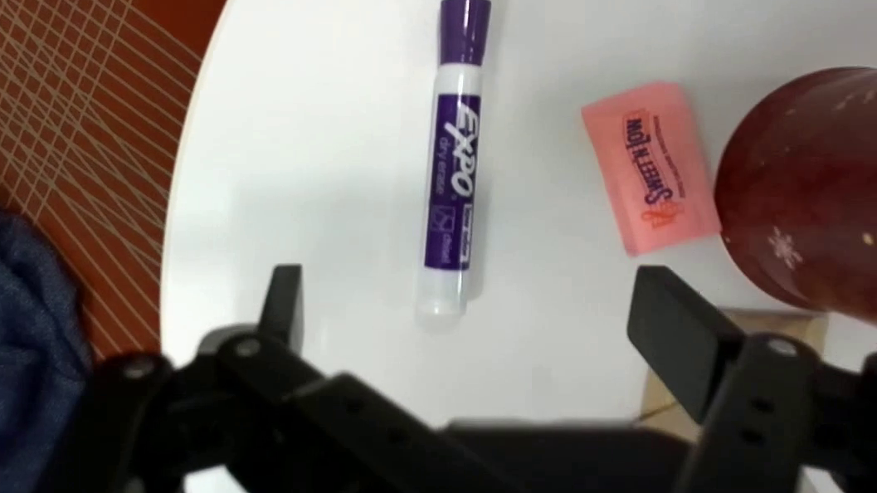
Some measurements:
58 millimeters of clearance, enough for the pink sweetener packet? Reply YES or NO.
YES
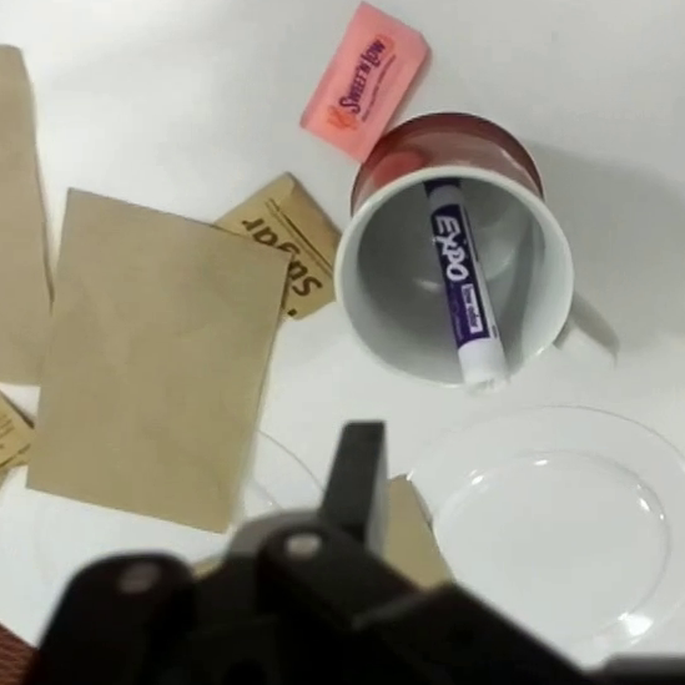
15 millimeters of clearance, enough for the pink packet at pixel x=363, y=82? Reply YES or NO.
NO
